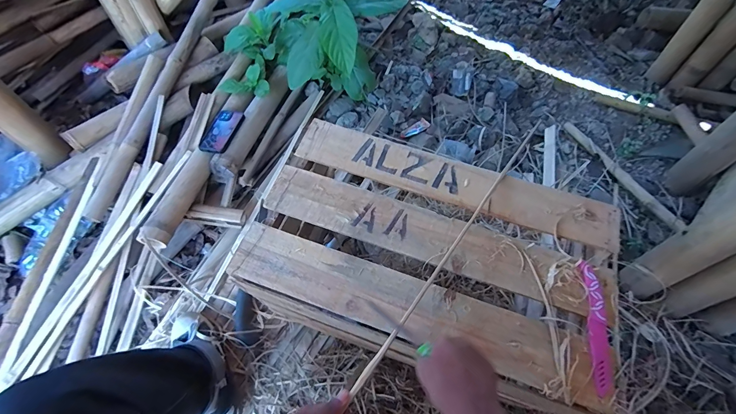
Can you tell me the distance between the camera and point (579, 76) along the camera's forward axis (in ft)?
4.33

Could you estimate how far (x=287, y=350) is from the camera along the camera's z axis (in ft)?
2.68

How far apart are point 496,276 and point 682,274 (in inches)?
21.87

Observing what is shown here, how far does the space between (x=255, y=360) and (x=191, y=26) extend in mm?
1103

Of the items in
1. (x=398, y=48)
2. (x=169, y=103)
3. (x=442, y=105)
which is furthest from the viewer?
(x=398, y=48)

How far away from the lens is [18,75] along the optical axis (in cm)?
115.4

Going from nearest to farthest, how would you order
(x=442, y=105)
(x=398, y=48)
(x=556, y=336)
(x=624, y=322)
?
(x=556, y=336) < (x=624, y=322) < (x=442, y=105) < (x=398, y=48)

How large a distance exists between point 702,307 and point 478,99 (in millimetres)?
901

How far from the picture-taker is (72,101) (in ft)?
4.04

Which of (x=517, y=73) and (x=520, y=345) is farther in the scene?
(x=517, y=73)

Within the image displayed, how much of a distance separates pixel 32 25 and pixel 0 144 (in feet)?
1.33

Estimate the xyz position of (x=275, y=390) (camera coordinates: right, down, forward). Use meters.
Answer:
(-0.212, 0.420, 0.763)

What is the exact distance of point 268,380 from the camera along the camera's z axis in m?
0.78

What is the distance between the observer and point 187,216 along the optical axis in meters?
0.93

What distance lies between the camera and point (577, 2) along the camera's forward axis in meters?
1.57

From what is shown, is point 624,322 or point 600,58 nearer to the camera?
point 624,322

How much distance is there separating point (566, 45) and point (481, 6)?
0.42 m

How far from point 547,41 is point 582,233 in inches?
48.37

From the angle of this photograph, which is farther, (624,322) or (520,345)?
(624,322)

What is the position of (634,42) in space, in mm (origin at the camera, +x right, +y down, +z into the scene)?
(1131, -699, 1415)

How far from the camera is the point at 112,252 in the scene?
85.7 cm

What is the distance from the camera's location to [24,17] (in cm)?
107.4

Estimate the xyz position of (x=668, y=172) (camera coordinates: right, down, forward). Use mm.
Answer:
(976, -113, 1082)
